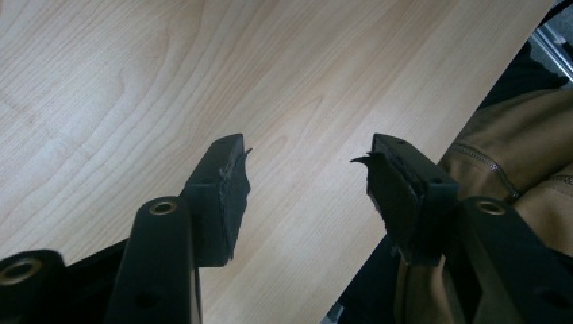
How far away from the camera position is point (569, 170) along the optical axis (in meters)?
0.28

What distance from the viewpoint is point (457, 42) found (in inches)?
11.51

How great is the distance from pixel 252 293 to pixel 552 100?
38.5 centimetres

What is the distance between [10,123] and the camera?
212 mm

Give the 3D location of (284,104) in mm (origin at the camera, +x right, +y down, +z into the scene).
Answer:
(-2, -50, 254)

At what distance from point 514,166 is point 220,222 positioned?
1.105 feet

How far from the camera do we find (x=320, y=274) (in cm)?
26.3

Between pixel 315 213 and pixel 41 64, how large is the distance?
244 millimetres

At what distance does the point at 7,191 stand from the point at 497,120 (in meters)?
0.47

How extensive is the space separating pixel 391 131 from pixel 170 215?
0.24 m

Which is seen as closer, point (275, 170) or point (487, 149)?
point (275, 170)

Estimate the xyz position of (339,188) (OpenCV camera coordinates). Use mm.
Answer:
(48, 24, 266)

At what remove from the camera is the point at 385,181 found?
0.319 feet

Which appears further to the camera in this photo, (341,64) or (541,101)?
(541,101)

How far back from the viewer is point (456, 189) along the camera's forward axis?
0.248 feet

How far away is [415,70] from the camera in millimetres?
282

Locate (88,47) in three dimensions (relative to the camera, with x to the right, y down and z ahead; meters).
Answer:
(-0.152, -0.088, 0.223)

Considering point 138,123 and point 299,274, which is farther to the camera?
point 299,274

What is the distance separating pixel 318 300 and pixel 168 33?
261mm

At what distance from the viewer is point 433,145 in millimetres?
287

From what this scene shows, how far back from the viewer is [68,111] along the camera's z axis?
0.22 metres
